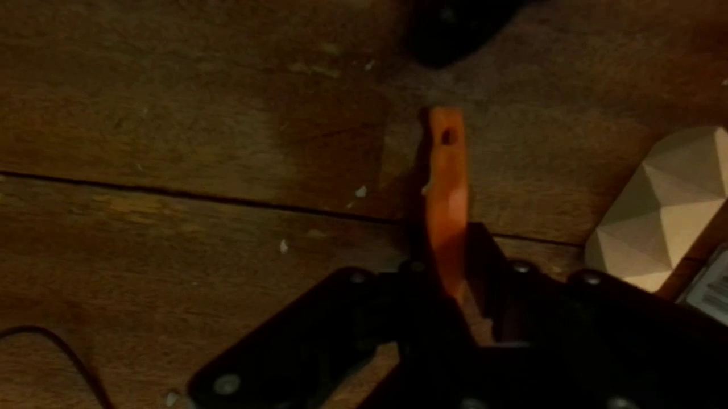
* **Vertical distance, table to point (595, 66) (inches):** 0
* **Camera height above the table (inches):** 7
